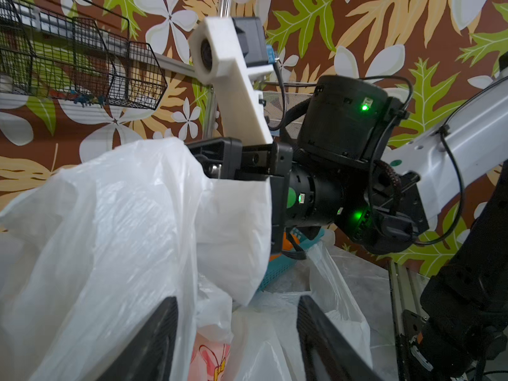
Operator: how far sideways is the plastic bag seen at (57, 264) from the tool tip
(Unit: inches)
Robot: left: 2.8 inches
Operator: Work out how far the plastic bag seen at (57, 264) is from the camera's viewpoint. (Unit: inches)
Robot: 3.3 inches
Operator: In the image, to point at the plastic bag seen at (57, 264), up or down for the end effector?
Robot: up
